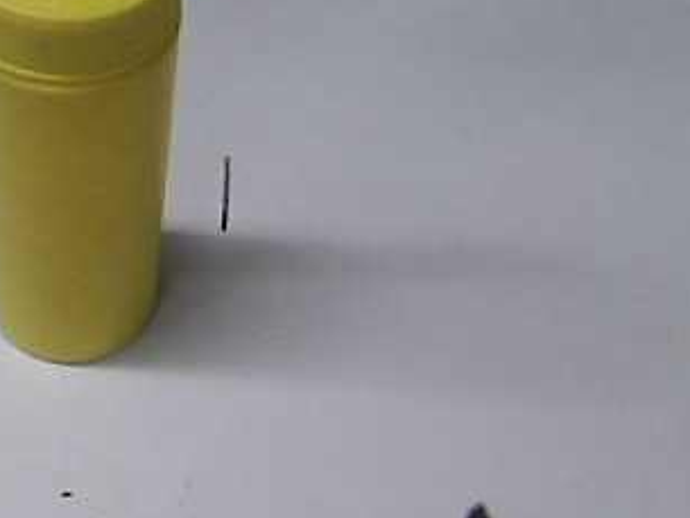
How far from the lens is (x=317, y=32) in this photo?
51.3cm

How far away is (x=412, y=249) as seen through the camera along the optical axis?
1.484 feet

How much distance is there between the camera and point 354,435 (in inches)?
15.68

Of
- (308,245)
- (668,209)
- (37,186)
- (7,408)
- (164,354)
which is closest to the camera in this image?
(37,186)

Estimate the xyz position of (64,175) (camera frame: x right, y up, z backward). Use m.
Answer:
(-0.078, 0.024, -0.304)

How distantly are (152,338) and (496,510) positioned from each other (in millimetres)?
136

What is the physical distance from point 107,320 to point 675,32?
31.7cm

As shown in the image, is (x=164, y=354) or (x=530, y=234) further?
(x=530, y=234)

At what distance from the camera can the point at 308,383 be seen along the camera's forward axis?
0.407m

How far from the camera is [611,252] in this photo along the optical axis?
47.0cm

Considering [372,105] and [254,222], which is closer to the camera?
[254,222]

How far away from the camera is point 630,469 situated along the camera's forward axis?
0.411m

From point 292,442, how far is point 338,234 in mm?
96

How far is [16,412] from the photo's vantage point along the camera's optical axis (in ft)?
1.236

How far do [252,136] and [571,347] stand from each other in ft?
0.504

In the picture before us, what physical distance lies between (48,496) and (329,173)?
18.1 cm

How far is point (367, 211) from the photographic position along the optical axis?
0.459 meters

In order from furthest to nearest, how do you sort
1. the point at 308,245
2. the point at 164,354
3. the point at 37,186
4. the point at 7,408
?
the point at 308,245, the point at 164,354, the point at 7,408, the point at 37,186

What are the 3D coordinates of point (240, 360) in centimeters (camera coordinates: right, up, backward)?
(-3.8, -3.7, -40.7)

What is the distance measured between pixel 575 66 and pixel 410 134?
0.092 metres

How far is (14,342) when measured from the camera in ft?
1.272

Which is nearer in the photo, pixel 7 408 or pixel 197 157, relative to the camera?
pixel 7 408

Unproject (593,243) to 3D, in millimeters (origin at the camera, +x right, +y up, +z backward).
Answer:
(99, 6, -471)
